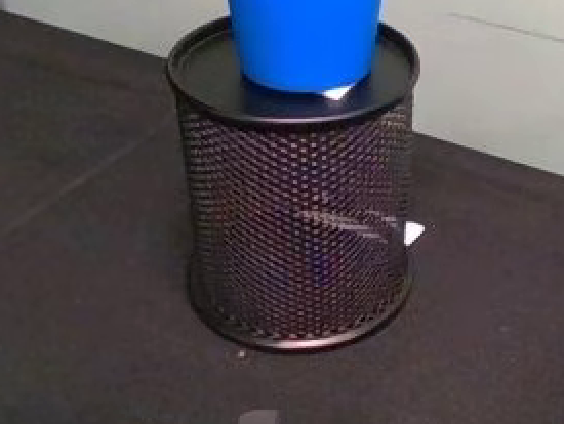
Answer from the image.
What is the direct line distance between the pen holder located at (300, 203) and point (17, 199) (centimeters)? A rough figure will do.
~17 cm.
